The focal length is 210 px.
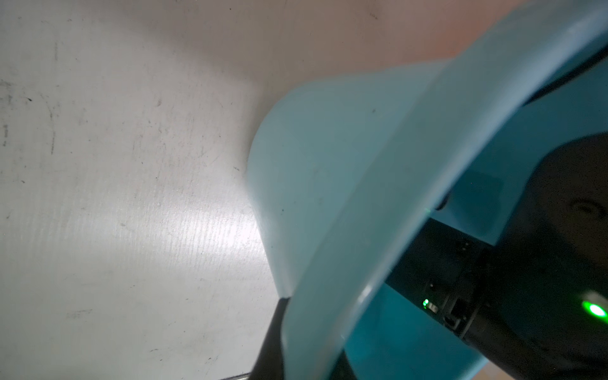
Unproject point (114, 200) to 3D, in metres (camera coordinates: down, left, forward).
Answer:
(0.009, 0.159, 0.179)

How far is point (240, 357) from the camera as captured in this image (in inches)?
11.85

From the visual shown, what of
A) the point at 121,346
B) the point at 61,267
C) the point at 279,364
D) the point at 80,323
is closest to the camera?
the point at 279,364

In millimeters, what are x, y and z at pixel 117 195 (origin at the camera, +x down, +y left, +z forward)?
(5, 156, 179)

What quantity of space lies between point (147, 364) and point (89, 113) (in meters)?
0.26

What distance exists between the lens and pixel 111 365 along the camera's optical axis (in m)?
0.22

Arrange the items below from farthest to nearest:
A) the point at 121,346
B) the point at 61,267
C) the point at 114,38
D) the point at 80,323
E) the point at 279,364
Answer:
the point at 121,346, the point at 80,323, the point at 61,267, the point at 114,38, the point at 279,364

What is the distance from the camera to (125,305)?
210mm

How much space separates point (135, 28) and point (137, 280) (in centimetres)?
20.4

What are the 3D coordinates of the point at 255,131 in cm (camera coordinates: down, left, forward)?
(-5.3, 4.7, 20.9)

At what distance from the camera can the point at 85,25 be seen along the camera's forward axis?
0.14 meters

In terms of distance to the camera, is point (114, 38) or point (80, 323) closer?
point (114, 38)

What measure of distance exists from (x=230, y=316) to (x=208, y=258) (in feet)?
0.30

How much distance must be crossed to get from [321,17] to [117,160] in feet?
0.71

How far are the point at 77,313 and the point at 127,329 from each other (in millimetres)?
46

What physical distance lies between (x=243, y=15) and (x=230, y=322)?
0.32 meters

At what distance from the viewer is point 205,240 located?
223 mm

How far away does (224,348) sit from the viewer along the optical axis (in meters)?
0.28

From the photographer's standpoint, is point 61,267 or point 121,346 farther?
point 121,346

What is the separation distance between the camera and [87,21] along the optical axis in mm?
141

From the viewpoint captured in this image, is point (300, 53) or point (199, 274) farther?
point (199, 274)

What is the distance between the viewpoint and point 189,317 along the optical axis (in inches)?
9.66

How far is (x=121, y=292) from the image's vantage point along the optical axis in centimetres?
20.5
